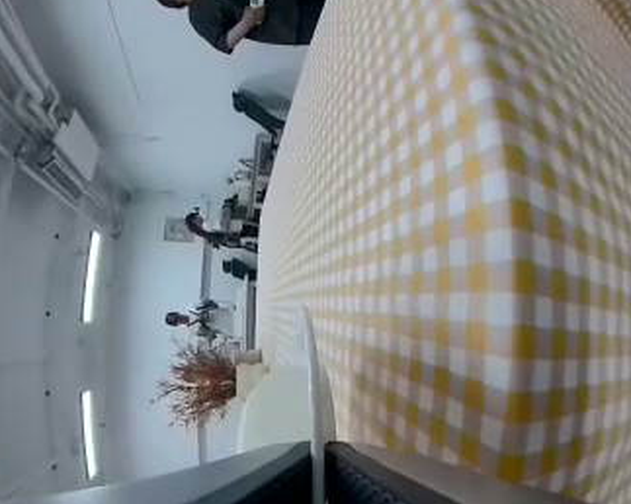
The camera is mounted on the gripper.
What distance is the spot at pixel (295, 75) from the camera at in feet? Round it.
Around 9 ft.

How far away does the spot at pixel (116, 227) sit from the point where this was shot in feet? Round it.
Around 15 ft.

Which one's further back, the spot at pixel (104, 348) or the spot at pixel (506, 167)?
The spot at pixel (104, 348).

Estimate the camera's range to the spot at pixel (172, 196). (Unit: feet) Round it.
Around 17 ft.

